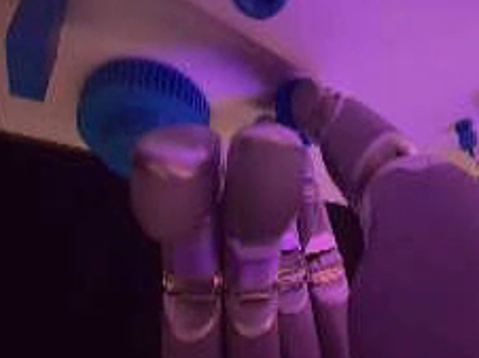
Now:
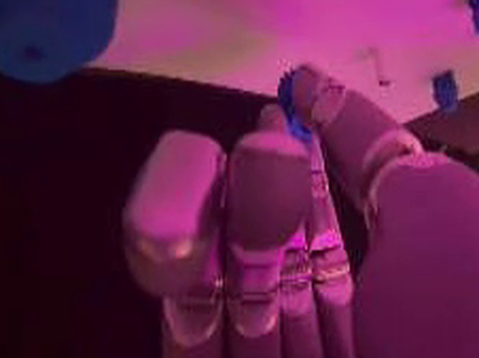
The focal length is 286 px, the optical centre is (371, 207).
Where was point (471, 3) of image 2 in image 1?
[457, 129]
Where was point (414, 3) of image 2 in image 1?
[414, 134]
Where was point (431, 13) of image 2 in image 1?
[426, 139]
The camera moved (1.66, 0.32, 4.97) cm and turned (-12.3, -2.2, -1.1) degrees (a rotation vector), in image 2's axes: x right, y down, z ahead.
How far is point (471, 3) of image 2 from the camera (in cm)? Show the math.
Match in image 1: (457, 129)
Lens distortion: too large to triangulate
Depth ≈ 13.1 cm
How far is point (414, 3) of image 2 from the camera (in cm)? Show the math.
Match in image 1: (414, 134)
Lens distortion: too large to triangulate
Depth ≈ 13.1 cm
